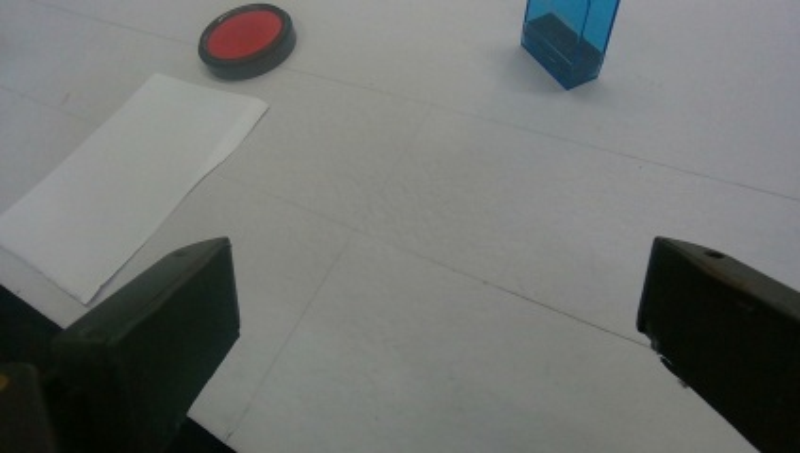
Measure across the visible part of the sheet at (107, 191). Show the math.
Physical span ≈ 15.0 cm
Opposite edges: (36, 267), (208, 87)
Apparent span = √((208 − 36)² + (267 − 87)²) = 249 px
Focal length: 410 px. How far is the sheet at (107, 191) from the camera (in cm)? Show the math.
Distance from the camera = focal length × physical span / apparent span = 410 × 15.0 / 249 = 24.7 cm
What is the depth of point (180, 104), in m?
0.280
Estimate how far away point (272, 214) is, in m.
0.223
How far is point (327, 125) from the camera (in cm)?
24.9
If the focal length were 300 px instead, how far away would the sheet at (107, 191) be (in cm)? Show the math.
Distance from the camera = focal length × physical span / apparent span = 300 × 15.0 / 249 = 18.1 cm
